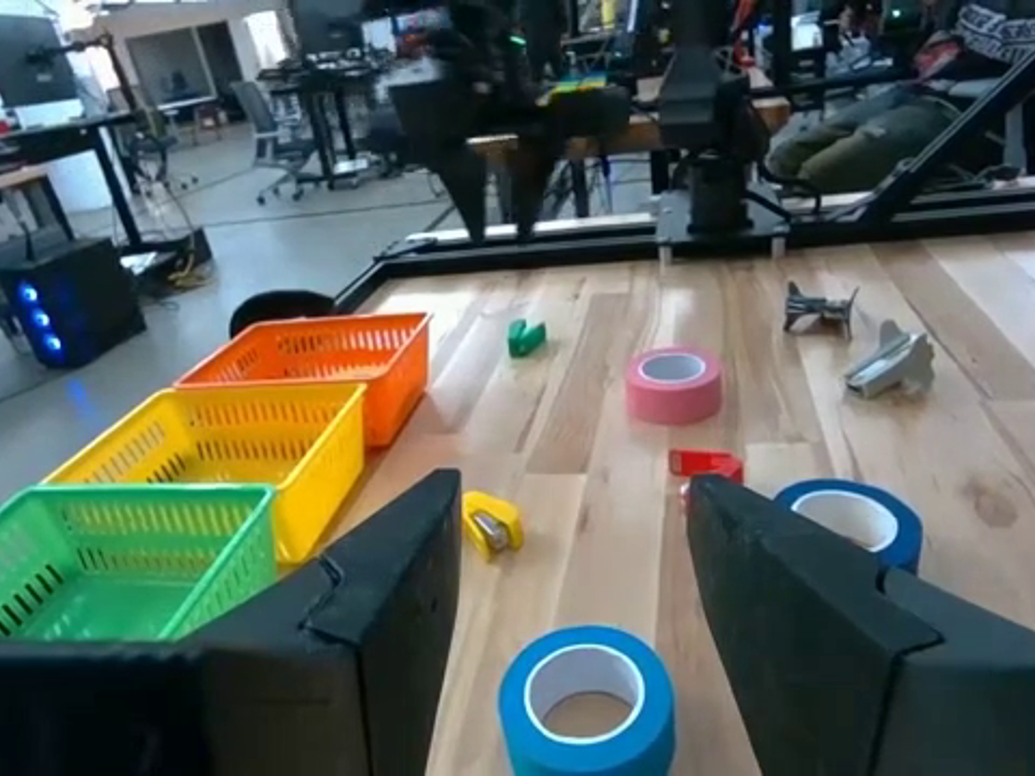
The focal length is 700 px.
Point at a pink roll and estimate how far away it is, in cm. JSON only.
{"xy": [673, 384], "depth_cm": 43.2}
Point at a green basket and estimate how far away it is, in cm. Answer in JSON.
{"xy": [100, 561], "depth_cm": 37.2}
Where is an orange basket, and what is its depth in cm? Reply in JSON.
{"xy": [359, 348], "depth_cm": 53.8}
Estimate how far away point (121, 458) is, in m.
0.42
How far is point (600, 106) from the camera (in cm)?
43.0
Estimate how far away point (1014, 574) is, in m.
0.29
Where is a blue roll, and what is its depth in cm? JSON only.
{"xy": [587, 658], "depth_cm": 26.2}
